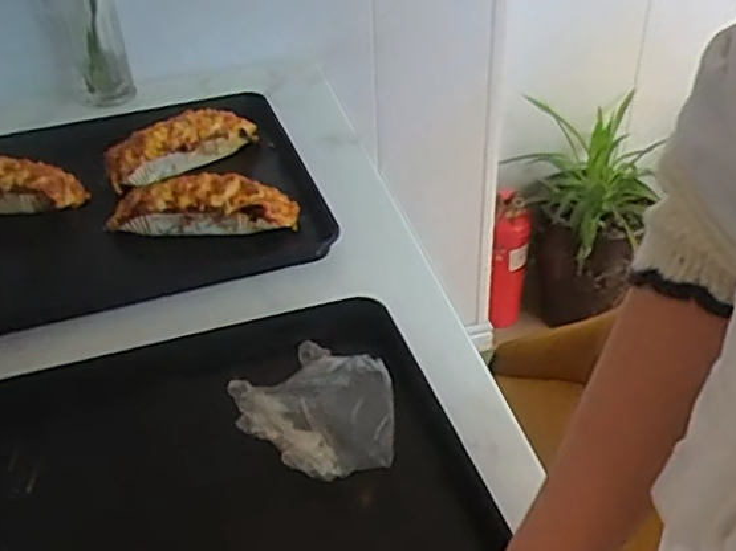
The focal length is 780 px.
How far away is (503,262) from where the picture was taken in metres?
1.753

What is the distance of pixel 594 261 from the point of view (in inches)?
61.68

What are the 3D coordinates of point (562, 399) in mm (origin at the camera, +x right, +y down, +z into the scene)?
(265, 169, 1063)

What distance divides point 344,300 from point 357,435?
173mm

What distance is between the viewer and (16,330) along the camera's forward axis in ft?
2.524

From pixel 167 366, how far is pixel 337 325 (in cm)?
16.0

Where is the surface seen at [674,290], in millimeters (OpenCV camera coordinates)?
(132, 7, 337)

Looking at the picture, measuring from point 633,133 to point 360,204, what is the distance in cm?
74.8

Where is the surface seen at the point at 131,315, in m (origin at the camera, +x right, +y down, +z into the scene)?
(-0.230, 0.039, 0.755)

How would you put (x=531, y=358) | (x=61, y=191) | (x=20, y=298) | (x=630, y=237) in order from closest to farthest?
(x=20, y=298), (x=61, y=191), (x=531, y=358), (x=630, y=237)

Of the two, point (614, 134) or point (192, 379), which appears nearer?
point (192, 379)

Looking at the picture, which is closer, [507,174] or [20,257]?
[20,257]

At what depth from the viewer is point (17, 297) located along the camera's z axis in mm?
796

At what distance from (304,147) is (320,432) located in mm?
571

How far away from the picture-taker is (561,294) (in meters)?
1.800

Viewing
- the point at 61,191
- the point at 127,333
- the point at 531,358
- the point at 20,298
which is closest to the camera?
the point at 127,333

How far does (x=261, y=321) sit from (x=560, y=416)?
1.700 ft

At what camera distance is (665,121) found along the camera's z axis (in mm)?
1669

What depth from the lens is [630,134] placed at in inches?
65.09

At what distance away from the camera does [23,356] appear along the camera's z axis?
0.700 meters

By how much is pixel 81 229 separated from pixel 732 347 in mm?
774

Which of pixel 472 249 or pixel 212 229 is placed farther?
pixel 472 249

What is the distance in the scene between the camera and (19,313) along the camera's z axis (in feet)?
2.585
